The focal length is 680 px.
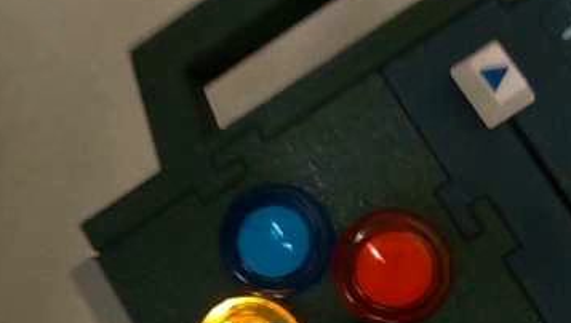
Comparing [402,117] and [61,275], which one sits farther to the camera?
[61,275]

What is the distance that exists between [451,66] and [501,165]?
0.099 ft

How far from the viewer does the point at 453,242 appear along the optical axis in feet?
0.620

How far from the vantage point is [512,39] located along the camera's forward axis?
19.3 centimetres

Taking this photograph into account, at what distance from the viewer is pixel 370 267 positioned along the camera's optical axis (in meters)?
0.182

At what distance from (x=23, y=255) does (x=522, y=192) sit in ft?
0.693

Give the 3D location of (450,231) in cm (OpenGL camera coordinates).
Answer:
(4.4, -1.9, -18.9)

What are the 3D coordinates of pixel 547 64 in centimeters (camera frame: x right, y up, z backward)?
(6.9, 2.5, -19.1)

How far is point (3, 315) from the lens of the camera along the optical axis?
0.955 ft

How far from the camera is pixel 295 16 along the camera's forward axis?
0.710 feet

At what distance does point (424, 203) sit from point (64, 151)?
172mm

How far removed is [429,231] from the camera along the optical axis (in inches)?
7.31

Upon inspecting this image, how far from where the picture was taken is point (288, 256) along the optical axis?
18.5 cm

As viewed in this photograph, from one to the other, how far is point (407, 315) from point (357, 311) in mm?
13

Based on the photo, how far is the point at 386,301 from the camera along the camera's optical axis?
18.1 cm

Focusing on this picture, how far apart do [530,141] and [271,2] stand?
0.082 metres

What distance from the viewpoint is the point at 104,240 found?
0.200 meters

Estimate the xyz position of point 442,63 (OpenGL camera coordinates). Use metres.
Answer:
(0.042, 0.026, -0.195)

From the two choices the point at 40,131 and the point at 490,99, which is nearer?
the point at 490,99

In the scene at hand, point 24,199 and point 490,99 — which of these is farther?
point 24,199

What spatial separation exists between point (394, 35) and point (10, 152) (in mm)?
187
